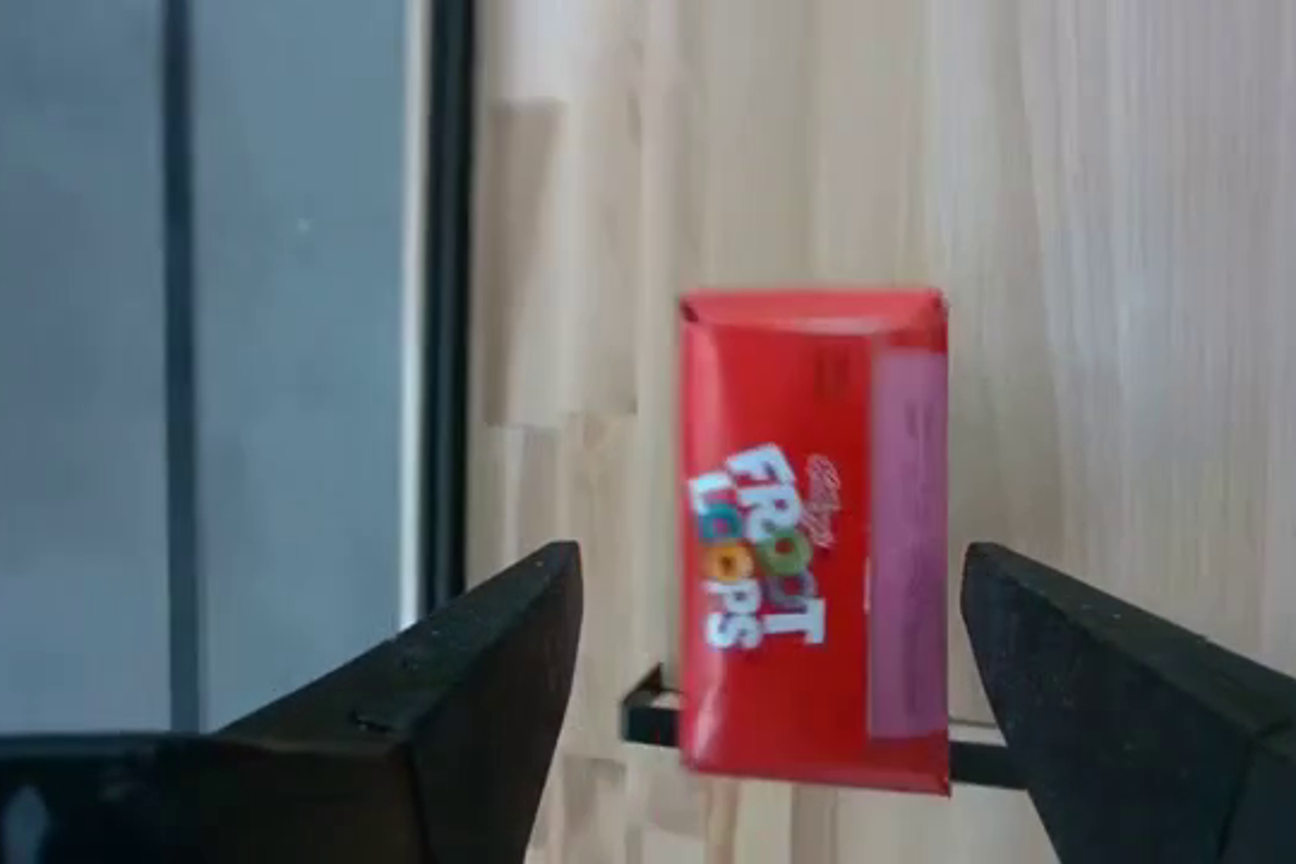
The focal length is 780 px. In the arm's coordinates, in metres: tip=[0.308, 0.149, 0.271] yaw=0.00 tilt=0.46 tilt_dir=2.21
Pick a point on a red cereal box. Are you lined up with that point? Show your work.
Red cereal box: pixel (817, 534)
Where the gripper would land: (781, 571)
Error right in the image ≈ 0.005 m
Error up in the image ≈ 0.005 m
Image right, in the arm's axes = (cos(yaw), sin(yaw)) = (cos(0.00), sin(0.00)) = (1.000, 0.000)
Image up, in the arm's axes = (-sin(yaw), cos(yaw)) = (0.000, 1.000)
Move = error right · image right + error up · image up = 0.005 · (1.000, 0.000) + 0.005 · (0.000, 1.000) = (0.005, 0.005) m
New position = tip + move = (0.308, 0.149) + (0.005, 0.005) = (0.313, 0.154) m
Length of the move = √(0.005² + 0.005²) = 0.007 m
Lined up (within 0.02 m)? 0.007 < 0.02, so yes
